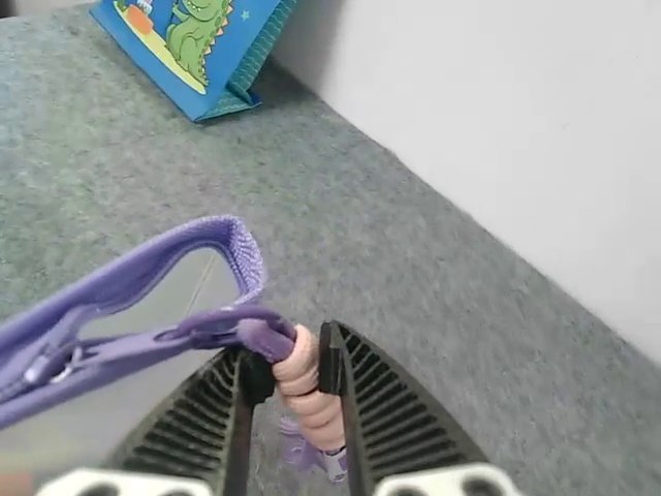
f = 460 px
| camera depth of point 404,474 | 82mm |
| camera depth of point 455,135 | 427mm |
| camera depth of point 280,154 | 453mm |
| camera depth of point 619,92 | 330mm |
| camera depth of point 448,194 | 463mm |
